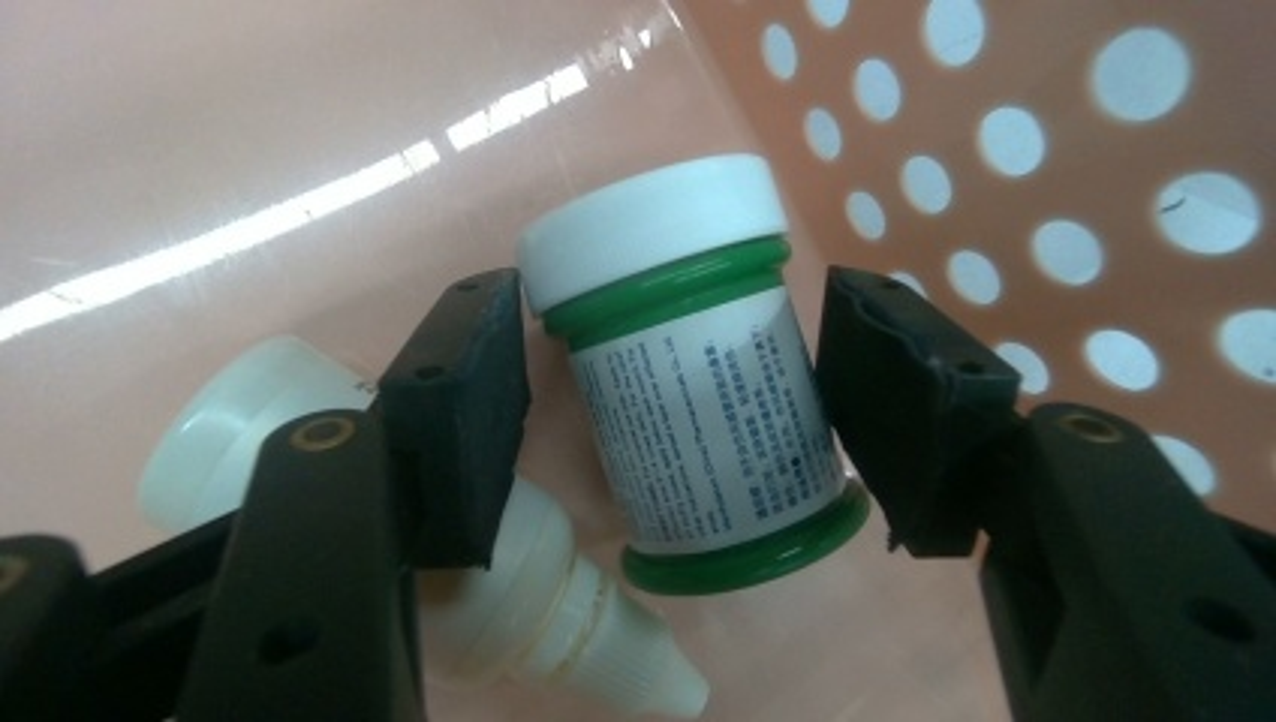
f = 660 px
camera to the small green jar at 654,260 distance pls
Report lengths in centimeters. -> 9 cm
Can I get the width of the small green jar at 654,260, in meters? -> 0.03 m
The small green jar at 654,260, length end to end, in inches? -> 2 in
